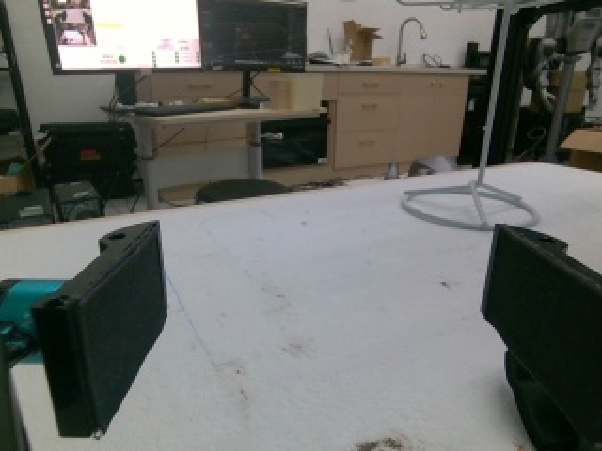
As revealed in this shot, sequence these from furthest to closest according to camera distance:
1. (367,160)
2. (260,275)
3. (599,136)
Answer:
(367,160) → (599,136) → (260,275)

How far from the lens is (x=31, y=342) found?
66 millimetres

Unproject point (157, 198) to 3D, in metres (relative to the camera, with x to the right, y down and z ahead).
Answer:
(-0.642, -0.122, 1.795)

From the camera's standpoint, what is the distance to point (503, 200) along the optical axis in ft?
1.577

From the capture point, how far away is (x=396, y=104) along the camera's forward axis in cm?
305.7

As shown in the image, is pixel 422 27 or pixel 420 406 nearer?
pixel 420 406

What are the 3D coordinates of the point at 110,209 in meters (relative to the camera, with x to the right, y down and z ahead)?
(-1.149, -0.096, 2.406)

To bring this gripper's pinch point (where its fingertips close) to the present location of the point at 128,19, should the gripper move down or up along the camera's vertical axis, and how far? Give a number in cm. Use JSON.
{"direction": "up", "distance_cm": 77.4}

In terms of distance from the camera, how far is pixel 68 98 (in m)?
2.589

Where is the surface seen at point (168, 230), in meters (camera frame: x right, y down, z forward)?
(-0.124, 0.004, 0.376)

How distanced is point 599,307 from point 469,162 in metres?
3.746

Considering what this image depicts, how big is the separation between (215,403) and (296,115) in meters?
1.582

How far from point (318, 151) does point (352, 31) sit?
2.957 feet

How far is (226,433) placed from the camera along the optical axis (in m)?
0.164

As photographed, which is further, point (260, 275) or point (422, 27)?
point (422, 27)

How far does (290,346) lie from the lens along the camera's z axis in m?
0.219

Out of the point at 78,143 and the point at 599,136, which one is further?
the point at 78,143

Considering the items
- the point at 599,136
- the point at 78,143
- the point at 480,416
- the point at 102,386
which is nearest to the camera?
the point at 102,386

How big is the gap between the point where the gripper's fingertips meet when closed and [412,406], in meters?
0.108

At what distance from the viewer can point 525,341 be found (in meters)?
0.082

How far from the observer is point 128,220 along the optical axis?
402 millimetres

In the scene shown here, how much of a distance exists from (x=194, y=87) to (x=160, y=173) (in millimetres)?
826

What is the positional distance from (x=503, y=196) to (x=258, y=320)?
367 mm

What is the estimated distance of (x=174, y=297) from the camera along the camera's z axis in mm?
263

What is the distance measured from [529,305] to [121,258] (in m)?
0.077

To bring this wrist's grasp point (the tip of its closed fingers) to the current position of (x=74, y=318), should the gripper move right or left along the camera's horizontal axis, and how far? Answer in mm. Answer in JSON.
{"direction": "left", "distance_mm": 38}

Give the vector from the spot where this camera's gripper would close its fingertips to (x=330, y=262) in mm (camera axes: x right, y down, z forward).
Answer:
(17, 21, 205)
